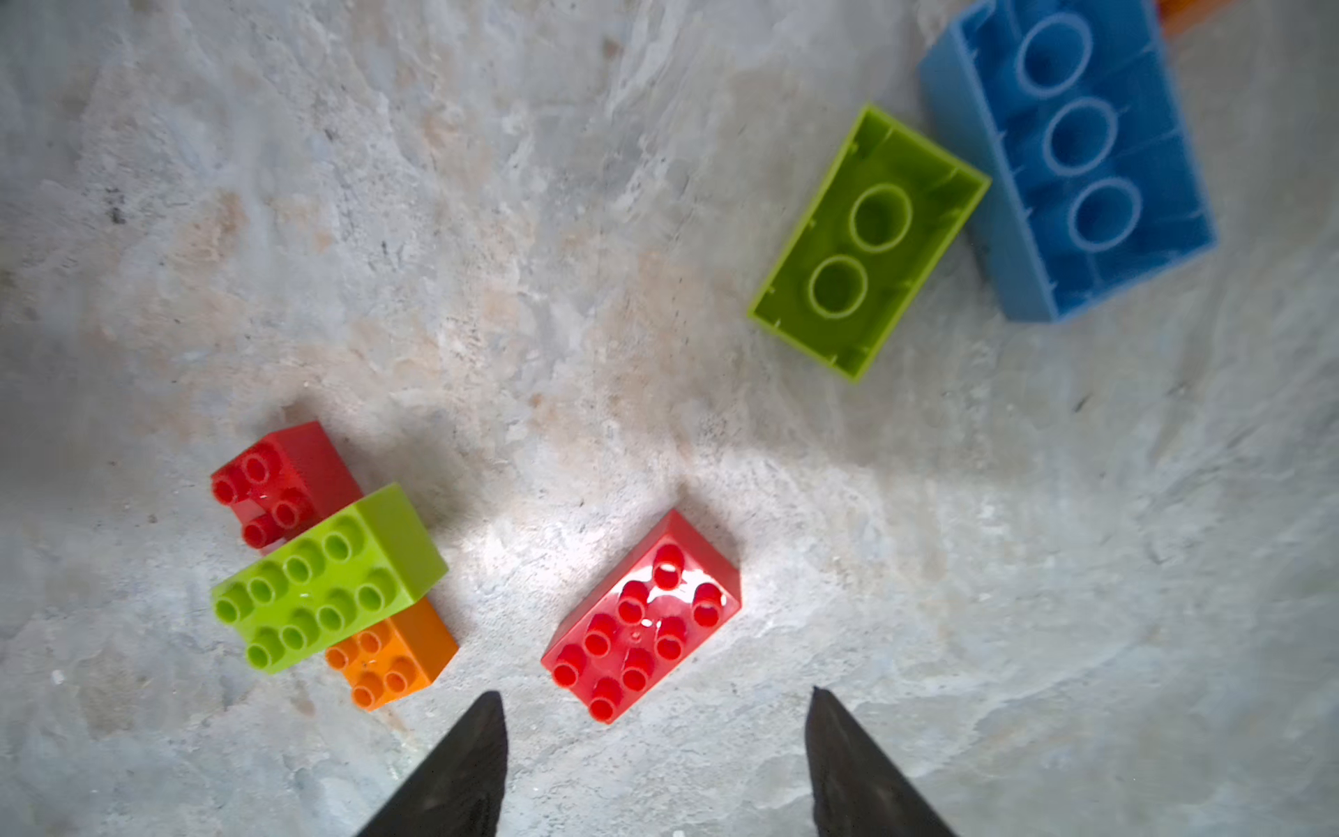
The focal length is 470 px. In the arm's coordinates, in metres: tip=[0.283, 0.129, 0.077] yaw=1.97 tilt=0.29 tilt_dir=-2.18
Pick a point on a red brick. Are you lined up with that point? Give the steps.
Red brick: at (641, 616)
Where the gripper would land: (676, 592)
Offset right in the picture ≈ -0.010 m
Offset up in the picture ≈ -0.008 m
Picture right, in the arm's axes = (cos(yaw), sin(yaw)) = (cos(1.97), sin(1.97)) = (-0.389, 0.921)
Picture up, in the arm's axes = (-sin(yaw), cos(yaw)) = (-0.921, -0.389)
Move = offset right * picture right + offset up * picture up = -0.010 * (-0.389, 0.921) + (-0.008) * (-0.921, -0.389) = (0.011, -0.006) m
Goal = tip + move = (0.283, 0.129) + (0.011, -0.006) = (0.294, 0.123) m
Distance to move = sqrt(0.011^2 + (-0.006)^2) = 0.013 m
Lined up (within 0.02 m)? 0.013 < 0.02, so yes
